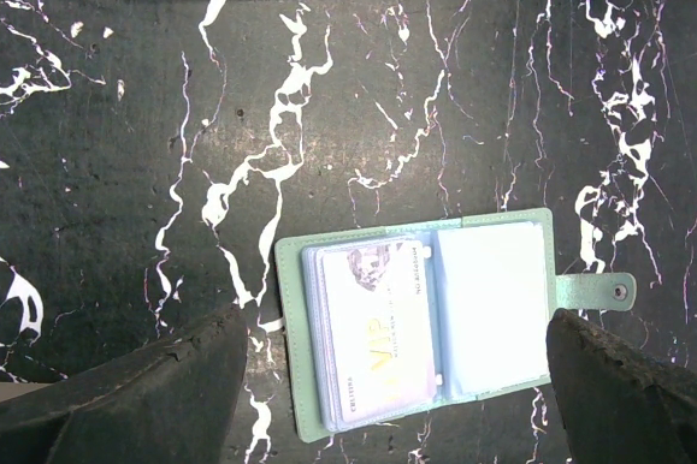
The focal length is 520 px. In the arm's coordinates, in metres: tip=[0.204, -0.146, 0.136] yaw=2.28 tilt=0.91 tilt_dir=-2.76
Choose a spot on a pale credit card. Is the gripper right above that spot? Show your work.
Pale credit card: at (376, 279)
Spot straight below the gripper: (312, 287)
Gap right in the image ~ 0.032 m
Gap up in the image ~ 0.002 m
Image right, in the arm's axes = (cos(yaw), sin(yaw)) = (cos(2.28), sin(2.28)) = (-0.651, 0.759)
Image up, in the arm's axes = (-sin(yaw), cos(yaw)) = (-0.759, -0.651)
Move = gap right * image right + gap up * image up = 0.032 * (-0.651, 0.759) + 0.002 * (-0.759, -0.651) = (-0.022, 0.023) m
Goal = tip + move = (0.204, -0.146) + (-0.022, 0.023) = (0.182, -0.123) m
Length of the move = sqrt((-0.022)**2 + 0.023**2) = 0.032 m
Lined up (within 0.02 m)? 0.032 >= 0.02, so no
